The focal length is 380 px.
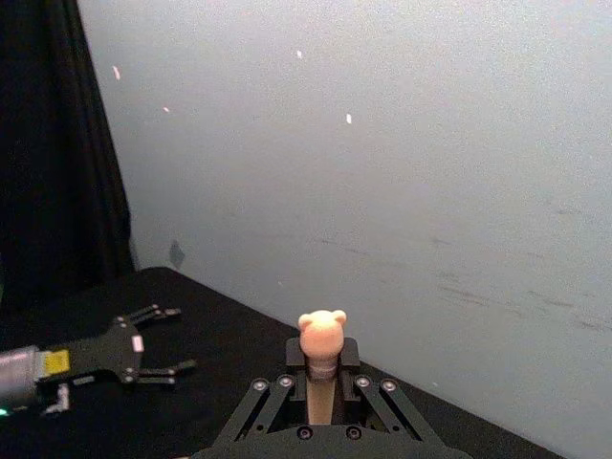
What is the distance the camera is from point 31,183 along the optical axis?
34.17 inches

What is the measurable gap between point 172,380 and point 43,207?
2.393 feet

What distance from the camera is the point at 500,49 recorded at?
355 millimetres

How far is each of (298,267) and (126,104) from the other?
0.56 m

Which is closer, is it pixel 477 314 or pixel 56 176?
pixel 477 314

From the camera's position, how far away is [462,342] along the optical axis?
46.9 centimetres

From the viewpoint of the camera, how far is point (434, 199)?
44.1 cm

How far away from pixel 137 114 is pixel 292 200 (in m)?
0.47

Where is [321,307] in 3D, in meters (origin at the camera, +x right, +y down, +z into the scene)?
(0.030, 0.127, 0.616)

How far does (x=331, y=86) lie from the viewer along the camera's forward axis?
49.0 cm

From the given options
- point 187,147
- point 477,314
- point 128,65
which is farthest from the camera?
point 128,65

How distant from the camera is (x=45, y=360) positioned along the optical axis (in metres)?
0.38

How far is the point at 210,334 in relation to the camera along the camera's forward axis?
0.66 m

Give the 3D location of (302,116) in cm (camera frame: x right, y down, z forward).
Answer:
(-0.1, -16.1, 53.3)

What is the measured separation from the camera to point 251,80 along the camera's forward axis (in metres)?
0.58

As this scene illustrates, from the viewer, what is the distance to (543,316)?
398 millimetres

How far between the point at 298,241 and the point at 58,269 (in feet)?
2.32

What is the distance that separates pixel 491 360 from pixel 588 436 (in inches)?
4.45

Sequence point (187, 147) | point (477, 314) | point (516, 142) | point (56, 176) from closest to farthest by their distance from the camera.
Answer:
point (516, 142)
point (477, 314)
point (187, 147)
point (56, 176)

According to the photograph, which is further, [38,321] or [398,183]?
[38,321]

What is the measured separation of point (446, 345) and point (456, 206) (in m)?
0.19

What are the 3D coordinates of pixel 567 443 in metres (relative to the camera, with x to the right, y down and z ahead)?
(0.296, 0.240, 0.419)

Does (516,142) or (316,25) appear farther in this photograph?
(316,25)
